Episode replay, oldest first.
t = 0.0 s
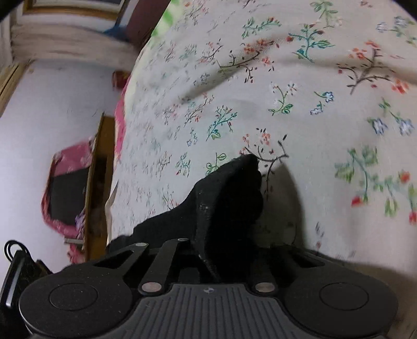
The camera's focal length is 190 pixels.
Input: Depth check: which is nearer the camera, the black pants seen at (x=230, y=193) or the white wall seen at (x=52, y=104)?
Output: The black pants.
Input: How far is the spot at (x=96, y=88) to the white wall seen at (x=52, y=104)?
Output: 2 ft.
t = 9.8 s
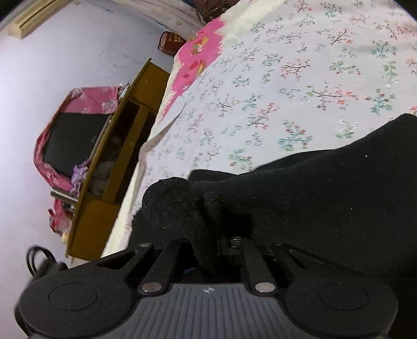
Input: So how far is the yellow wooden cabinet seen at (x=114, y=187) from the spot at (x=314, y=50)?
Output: 3 ft.
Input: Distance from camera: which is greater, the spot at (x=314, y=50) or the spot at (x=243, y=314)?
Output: The spot at (x=314, y=50).
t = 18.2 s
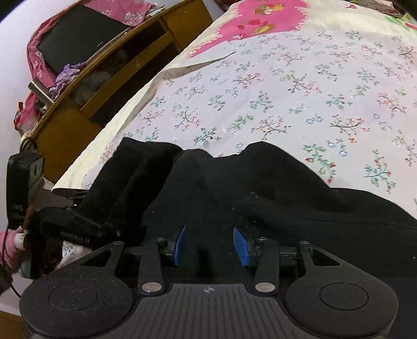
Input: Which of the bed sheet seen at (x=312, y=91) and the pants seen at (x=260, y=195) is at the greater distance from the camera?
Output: The bed sheet.
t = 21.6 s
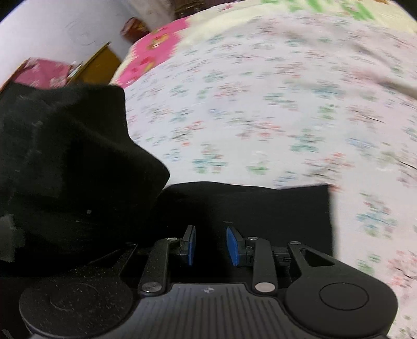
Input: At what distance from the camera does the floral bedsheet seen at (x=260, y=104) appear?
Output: 1 ft.
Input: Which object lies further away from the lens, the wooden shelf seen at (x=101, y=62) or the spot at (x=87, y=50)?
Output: The spot at (x=87, y=50).
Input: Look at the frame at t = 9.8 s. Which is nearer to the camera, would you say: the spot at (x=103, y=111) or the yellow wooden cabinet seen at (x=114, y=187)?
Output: The yellow wooden cabinet seen at (x=114, y=187).
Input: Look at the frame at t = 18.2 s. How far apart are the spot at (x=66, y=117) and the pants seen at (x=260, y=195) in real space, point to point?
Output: 3 ft.
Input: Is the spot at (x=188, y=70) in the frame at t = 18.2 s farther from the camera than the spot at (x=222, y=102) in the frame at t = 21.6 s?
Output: Yes.
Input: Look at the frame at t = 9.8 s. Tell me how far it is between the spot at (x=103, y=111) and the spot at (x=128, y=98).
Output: 1 ft.
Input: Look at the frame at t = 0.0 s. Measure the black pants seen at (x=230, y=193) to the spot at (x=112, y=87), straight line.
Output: 8 ft.
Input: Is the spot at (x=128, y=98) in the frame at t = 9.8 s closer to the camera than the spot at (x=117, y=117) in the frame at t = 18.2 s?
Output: No.
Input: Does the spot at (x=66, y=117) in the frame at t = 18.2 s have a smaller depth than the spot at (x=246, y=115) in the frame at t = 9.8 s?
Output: No.
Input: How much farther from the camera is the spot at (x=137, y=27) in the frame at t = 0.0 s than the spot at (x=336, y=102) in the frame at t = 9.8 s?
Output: 4 ft.
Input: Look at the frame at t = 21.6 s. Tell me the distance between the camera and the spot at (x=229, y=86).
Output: 1 ft.
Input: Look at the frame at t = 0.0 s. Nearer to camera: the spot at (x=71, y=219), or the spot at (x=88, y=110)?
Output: The spot at (x=71, y=219).
